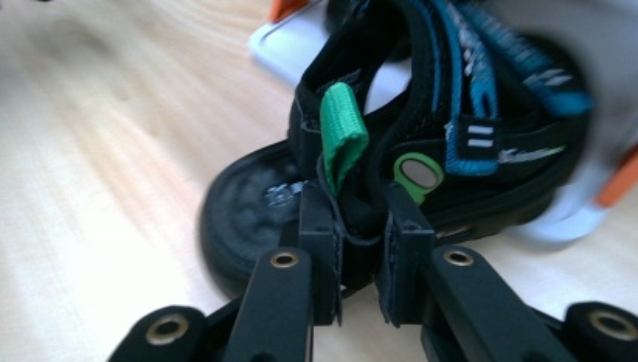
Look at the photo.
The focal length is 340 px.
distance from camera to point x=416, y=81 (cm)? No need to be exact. 9 cm.
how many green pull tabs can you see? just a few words One green tab
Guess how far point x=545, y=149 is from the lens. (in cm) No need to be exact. 9 cm.
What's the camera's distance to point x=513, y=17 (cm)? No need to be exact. 24 cm.
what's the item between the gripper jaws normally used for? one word Walking
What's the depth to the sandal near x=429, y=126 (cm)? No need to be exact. 9 cm.
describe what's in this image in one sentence A black gripper is holding a black sandal with blue straps and a green pull tab, with a white and orange object behind it on a light wood-look surface.
